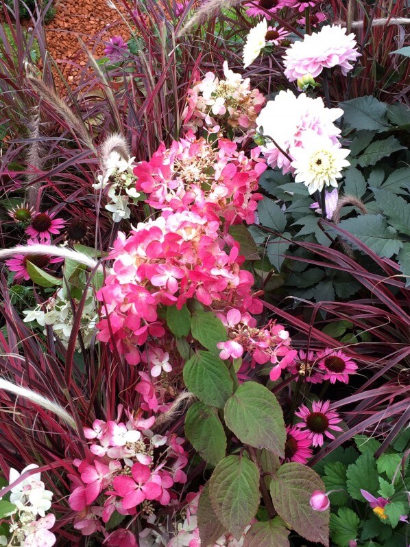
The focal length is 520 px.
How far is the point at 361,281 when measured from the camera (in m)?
1.43

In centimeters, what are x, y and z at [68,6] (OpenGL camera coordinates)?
(-140, 275, -537)

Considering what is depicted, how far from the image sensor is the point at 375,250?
1394 millimetres

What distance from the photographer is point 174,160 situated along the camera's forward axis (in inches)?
50.9

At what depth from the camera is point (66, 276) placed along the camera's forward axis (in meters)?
1.36

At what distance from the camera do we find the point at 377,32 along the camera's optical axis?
2.11 meters

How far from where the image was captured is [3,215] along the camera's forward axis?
2.16 m

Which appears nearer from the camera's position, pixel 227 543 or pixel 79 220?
pixel 227 543

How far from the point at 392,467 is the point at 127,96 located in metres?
1.63

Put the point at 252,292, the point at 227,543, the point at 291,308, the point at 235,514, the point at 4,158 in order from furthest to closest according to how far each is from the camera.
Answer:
1. the point at 4,158
2. the point at 291,308
3. the point at 252,292
4. the point at 227,543
5. the point at 235,514

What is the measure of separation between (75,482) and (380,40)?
200 cm

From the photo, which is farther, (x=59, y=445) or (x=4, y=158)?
(x=4, y=158)

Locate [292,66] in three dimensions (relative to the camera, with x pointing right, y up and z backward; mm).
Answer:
(254, 602, -1516)

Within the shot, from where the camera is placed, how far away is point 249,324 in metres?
1.11

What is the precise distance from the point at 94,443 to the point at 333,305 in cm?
77

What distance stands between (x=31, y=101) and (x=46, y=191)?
1.78 ft

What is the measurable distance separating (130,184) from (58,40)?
13.4ft

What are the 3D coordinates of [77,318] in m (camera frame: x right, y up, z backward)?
(-0.26, -0.09, -1.06)

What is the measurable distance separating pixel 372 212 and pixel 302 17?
60.5 inches

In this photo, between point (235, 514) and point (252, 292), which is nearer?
point (235, 514)

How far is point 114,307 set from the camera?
3.32 ft

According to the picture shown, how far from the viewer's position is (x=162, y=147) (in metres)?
1.34

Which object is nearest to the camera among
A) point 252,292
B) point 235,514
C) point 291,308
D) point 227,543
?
point 235,514
